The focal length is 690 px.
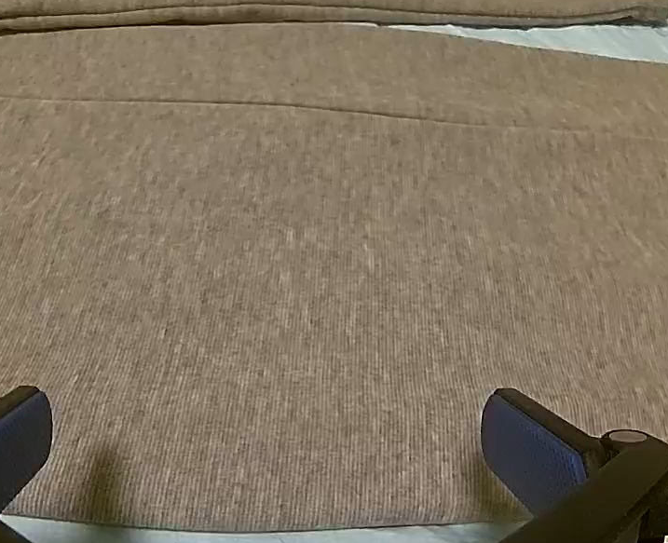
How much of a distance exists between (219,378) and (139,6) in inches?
8.78

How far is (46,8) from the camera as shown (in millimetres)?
328

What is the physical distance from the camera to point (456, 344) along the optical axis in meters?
0.243

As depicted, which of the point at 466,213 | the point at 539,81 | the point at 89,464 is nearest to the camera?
the point at 89,464

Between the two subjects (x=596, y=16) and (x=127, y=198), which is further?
(x=596, y=16)

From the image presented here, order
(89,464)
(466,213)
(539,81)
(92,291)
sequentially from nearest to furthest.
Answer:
(89,464)
(92,291)
(466,213)
(539,81)

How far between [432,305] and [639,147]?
0.157 meters

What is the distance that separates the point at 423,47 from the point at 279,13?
8.0cm

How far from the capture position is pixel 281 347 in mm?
234

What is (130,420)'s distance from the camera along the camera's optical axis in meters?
0.208

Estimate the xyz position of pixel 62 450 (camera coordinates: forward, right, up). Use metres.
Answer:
(0.198, -0.082, -0.056)

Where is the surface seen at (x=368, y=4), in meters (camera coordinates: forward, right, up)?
(0.374, 0.021, 0.150)

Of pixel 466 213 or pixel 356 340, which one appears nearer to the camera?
pixel 356 340

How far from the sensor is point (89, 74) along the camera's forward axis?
0.315 metres

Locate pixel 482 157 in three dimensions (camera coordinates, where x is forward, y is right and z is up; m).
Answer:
(0.308, 0.067, 0.051)

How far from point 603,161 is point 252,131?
0.166 meters

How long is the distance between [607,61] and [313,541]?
12.41 inches

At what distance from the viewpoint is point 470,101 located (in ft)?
1.097

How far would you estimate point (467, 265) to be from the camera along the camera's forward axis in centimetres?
26.7

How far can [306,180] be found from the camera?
287mm

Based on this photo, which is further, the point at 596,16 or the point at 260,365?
the point at 596,16

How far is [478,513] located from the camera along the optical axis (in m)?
0.203

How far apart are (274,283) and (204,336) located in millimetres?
34
